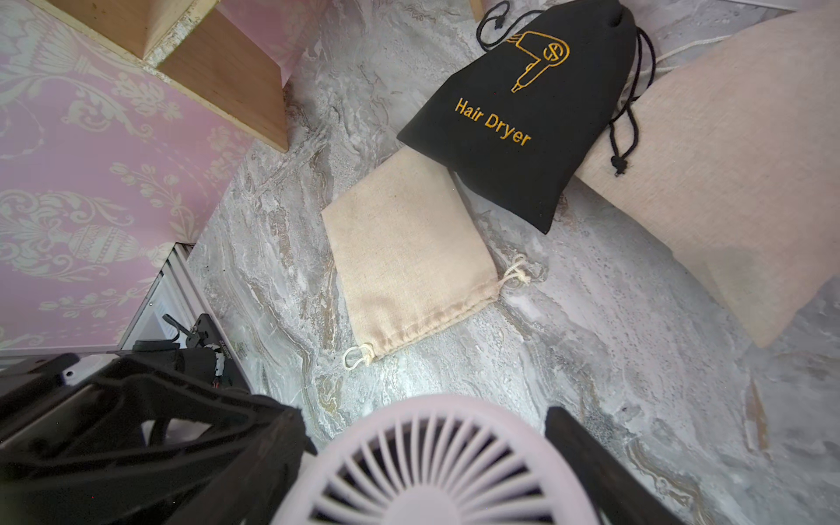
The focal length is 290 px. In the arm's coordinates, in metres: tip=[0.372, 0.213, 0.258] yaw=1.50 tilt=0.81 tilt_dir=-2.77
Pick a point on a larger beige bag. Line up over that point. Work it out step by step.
Larger beige bag: at (728, 182)
Spot straight below the gripper: (515, 365)
Offset right in the image ≈ 0.165 m
Offset up in the image ≈ 0.130 m
Image right, in the arm's axes = (cos(yaw), sin(yaw)) = (cos(1.50), sin(1.50)) = (0.071, 0.997)
Image up, in the arm's axes = (-sin(yaw), cos(yaw)) = (-0.997, 0.071)
Move = offset right × image right + offset up × image up = 0.165 × (0.071, 0.997) + 0.130 × (-0.997, 0.071) = (-0.118, 0.174) m
Target = tip + move = (0.372, 0.213) + (-0.118, 0.174) = (0.254, 0.387) m
Length of the move = √((-0.118)² + 0.174²) = 0.210 m
Lined up before moving (within 0.02 m)? 0.210 ≥ 0.02, so no
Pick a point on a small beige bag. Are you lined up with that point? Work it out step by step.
Small beige bag: at (409, 259)
Spot straight below the gripper: (515, 365)
Offset right in the image ≈ -0.129 m
Offset up in the image ≈ 0.121 m
Image right, in the arm's axes = (cos(yaw), sin(yaw)) = (cos(1.50), sin(1.50)) = (0.071, 0.997)
Image up, in the arm's axes = (-sin(yaw), cos(yaw)) = (-0.997, 0.071)
Move = offset right × image right + offset up × image up = -0.129 × (0.071, 0.997) + 0.121 × (-0.997, 0.071) = (-0.130, -0.120) m
Target = tip + move = (0.372, 0.213) + (-0.130, -0.120) = (0.242, 0.093) m
Length of the move = √((-0.130)² + (-0.120)²) = 0.177 m
Lined up (within 0.02 m)? 0.177 ≥ 0.02, so no
